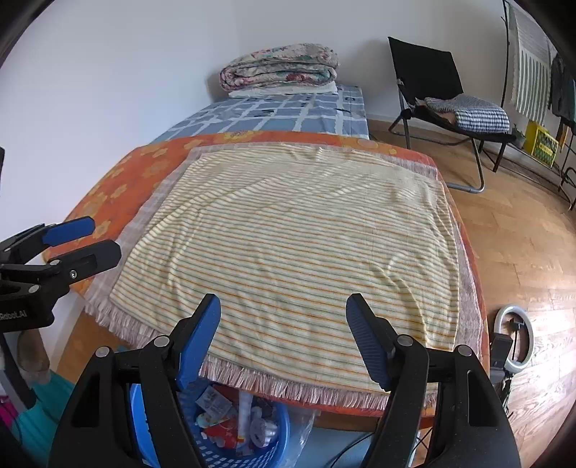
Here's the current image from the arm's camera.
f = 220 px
Camera-wise, the spot at [458, 249] or the spot at [445, 332], which is closer?
Answer:
spot at [445, 332]
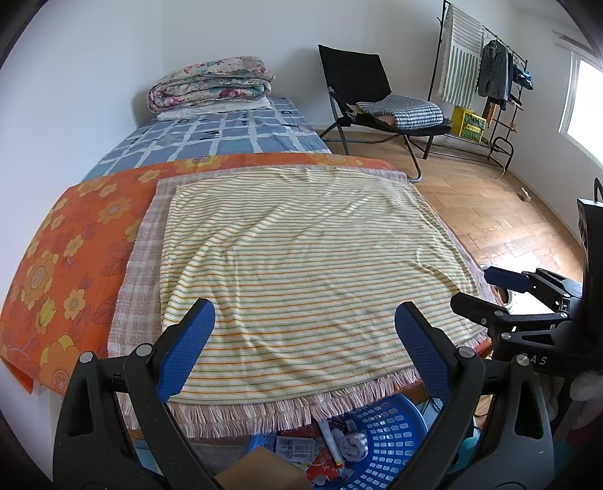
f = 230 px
Camera-wise, the spot at [412, 244] or the spot at [338, 202], which is closer?
Answer:
spot at [412, 244]
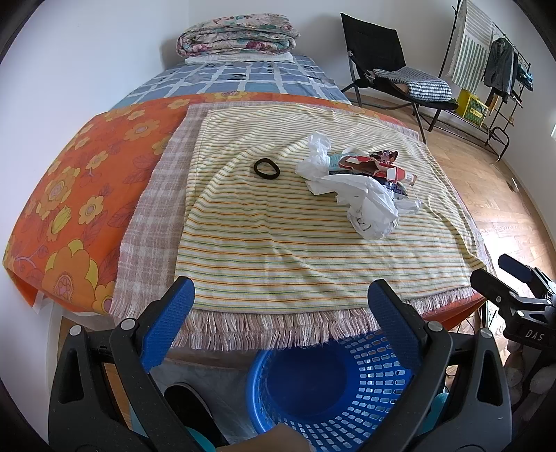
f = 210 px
Camera-wise, the spot at [425, 196] or the spot at [399, 292], which is closer?
Answer:
spot at [399, 292]
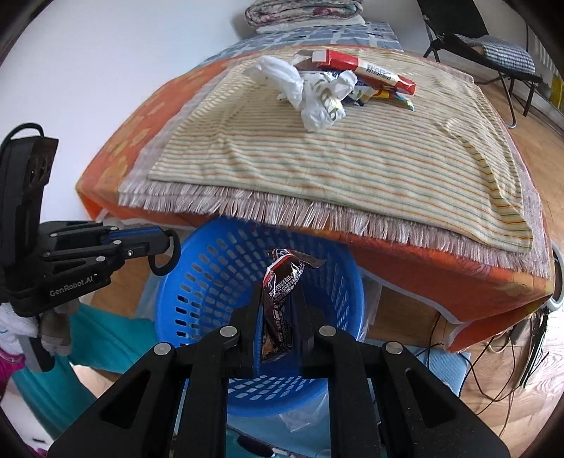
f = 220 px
Camera-wise, the spot at [328, 328] or the spot at [322, 227], which is closer?
Answer:
spot at [328, 328]
